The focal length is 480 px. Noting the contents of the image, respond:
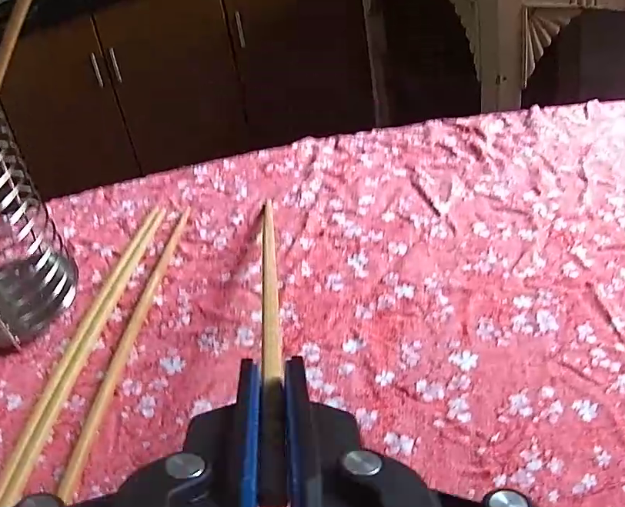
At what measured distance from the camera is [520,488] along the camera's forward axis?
0.158m

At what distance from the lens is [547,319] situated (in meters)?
0.224

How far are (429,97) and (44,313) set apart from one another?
38.13 inches

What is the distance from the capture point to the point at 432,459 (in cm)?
17.5

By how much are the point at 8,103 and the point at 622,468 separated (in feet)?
5.257

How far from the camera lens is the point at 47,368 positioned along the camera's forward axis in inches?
9.18

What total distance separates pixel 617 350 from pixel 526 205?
0.133m

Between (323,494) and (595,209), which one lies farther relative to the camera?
(595,209)

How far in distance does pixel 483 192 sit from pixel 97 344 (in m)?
0.273

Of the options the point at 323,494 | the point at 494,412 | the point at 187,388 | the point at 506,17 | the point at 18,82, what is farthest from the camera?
the point at 18,82

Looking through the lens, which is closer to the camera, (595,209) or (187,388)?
(187,388)

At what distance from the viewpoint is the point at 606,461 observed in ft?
0.515

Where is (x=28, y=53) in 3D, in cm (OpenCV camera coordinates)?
(-83.0, -60.4, 113.3)

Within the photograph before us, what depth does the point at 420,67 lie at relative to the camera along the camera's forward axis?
3.483 feet

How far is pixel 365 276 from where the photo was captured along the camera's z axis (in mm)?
268

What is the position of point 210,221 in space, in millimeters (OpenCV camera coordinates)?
(-72, -23, 330)

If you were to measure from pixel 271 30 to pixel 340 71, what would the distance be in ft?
0.835

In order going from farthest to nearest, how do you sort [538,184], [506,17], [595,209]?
[506,17], [538,184], [595,209]

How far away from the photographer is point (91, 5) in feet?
3.635

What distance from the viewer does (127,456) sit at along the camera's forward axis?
187mm

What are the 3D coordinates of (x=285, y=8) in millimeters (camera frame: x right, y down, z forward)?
(-66, -712, 1248)

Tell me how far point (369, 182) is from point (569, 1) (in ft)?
1.786

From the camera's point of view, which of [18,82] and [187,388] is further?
[18,82]
